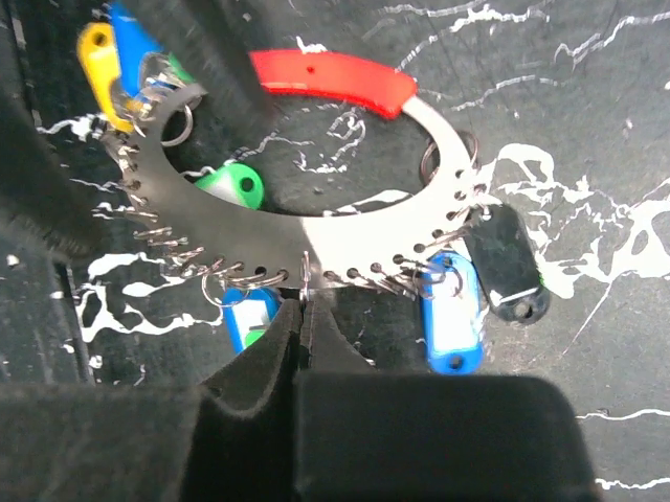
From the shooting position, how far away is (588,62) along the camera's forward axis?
16.5cm

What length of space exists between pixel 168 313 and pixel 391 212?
11.0 centimetres

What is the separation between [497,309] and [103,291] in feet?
0.57

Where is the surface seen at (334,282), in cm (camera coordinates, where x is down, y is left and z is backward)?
(1.1, 0.0, -15.9)

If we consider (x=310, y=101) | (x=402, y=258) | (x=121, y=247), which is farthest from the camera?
(x=121, y=247)

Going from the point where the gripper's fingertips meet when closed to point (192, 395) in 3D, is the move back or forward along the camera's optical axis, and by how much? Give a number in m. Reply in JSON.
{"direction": "back", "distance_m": 0.115}

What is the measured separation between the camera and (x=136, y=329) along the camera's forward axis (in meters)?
0.21

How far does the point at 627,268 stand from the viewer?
16.6cm

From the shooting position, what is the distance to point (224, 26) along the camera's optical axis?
0.08 metres

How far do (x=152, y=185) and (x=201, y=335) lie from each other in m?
0.07

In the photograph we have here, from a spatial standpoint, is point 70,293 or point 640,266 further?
point 70,293

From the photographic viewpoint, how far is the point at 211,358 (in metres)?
0.20

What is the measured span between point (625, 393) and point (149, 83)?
0.22 meters

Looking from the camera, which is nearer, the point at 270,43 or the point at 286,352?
the point at 286,352

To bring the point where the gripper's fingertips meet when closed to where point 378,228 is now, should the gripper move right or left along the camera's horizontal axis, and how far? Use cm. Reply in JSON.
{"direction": "right", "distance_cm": 2.6}

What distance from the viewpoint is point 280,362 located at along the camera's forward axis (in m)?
0.09

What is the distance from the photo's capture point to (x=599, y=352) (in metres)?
0.17

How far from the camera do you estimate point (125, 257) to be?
20.4 cm

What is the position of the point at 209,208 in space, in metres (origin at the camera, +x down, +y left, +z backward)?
(-0.016, 0.048, -0.173)

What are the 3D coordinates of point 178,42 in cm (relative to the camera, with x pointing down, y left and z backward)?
(-3.5, 2.7, -7.6)

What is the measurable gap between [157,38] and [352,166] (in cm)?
11.3

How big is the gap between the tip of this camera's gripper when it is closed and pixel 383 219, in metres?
0.04

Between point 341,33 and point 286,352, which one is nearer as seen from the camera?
point 286,352

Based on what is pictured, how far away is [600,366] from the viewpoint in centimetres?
17.0

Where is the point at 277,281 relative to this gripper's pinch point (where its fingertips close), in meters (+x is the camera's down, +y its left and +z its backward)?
(-0.008, 0.010, -0.012)

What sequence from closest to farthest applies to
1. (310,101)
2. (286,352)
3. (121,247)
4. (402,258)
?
(286,352), (402,258), (310,101), (121,247)

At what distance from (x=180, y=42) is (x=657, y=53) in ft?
0.55
